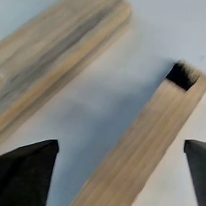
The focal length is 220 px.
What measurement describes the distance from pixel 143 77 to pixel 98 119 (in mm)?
44

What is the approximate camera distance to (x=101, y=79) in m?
0.159

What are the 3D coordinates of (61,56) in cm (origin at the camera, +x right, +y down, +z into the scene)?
(-2.5, -2.8, 14.4)

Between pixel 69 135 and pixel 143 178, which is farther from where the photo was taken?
pixel 69 135

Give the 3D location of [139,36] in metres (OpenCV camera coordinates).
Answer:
(0.028, -0.049, 0.173)

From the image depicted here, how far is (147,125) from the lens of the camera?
0.127 metres

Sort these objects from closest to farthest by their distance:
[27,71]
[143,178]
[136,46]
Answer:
[143,178] → [27,71] → [136,46]

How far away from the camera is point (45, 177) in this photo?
88mm

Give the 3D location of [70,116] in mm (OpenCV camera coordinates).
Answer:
(-21, 9, 146)

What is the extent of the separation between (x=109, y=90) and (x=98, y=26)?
0.137 ft

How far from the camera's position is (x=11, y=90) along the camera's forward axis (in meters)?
0.133

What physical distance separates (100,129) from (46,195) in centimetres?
6.1

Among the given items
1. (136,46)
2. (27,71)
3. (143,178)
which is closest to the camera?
(143,178)

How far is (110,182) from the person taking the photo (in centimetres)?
11.2

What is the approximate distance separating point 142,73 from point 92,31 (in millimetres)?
43

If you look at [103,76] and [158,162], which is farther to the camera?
[103,76]

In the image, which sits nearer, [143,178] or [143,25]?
[143,178]

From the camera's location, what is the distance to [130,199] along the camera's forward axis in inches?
4.20

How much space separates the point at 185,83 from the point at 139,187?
0.073 metres

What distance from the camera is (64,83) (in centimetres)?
15.4

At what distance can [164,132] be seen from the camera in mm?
125

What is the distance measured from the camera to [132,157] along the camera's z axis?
0.387 feet

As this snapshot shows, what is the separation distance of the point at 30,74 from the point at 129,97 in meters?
0.062
